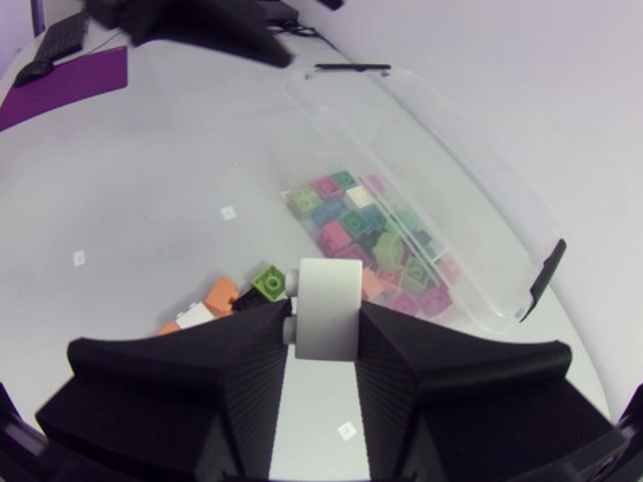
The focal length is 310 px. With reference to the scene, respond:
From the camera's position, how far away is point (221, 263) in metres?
0.33

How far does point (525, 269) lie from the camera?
0.24 metres

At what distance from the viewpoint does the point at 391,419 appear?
5.2 cm

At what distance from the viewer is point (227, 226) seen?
35.2cm

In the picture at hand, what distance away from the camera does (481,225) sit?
0.32 m

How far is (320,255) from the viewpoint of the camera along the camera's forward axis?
365mm

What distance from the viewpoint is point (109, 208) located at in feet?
1.04

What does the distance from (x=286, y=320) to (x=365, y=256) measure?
7.94 inches

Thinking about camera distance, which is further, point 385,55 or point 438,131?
point 385,55

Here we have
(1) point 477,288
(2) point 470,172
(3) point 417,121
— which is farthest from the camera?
(3) point 417,121

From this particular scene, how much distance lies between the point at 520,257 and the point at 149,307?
39.6cm

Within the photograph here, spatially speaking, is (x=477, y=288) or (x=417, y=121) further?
(x=417, y=121)

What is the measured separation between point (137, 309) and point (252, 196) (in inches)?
8.00

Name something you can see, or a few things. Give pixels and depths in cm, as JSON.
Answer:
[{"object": "white brick", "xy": [326, 308], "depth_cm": 8.8}]

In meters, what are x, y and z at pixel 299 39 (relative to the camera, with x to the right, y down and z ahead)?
(-0.065, -0.579, 0.739)

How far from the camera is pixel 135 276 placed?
0.29 m

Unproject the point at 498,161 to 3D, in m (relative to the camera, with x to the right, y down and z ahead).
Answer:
(0.194, -0.085, 0.284)

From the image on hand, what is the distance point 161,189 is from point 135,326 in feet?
0.60
